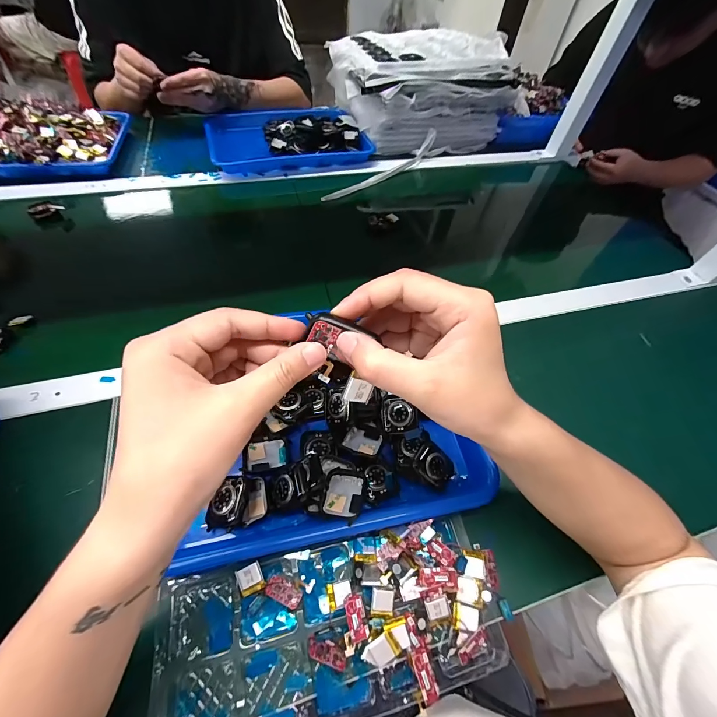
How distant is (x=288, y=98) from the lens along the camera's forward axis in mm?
798

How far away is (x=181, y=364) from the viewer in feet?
0.494

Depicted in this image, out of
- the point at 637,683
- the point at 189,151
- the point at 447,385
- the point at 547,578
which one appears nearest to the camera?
the point at 447,385

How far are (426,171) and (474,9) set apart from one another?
1227 millimetres

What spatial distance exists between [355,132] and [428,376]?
73.0cm

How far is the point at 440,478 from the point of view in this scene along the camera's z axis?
314 millimetres

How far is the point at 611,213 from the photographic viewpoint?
37.03 inches

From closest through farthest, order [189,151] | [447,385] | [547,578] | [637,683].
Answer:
[447,385], [637,683], [547,578], [189,151]

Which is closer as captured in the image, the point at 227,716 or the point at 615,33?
the point at 227,716

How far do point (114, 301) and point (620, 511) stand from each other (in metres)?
0.958

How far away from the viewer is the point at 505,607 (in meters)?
0.283

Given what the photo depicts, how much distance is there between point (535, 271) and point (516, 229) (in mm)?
328

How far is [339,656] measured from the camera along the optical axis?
0.255 m

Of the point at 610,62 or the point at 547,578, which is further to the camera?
the point at 610,62

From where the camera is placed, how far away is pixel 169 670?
0.809 feet

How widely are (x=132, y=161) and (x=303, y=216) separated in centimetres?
47.1

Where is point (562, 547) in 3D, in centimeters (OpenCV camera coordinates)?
(18.2, 16.9, 29.7)

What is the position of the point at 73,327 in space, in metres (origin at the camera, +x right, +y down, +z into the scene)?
(-0.387, -0.042, 0.451)

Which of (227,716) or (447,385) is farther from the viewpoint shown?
(227,716)

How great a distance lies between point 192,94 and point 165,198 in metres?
0.279

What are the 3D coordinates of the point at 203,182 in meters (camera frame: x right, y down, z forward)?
(-0.292, -0.332, 0.627)

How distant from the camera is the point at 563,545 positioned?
0.297 meters

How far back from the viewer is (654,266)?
2.914ft
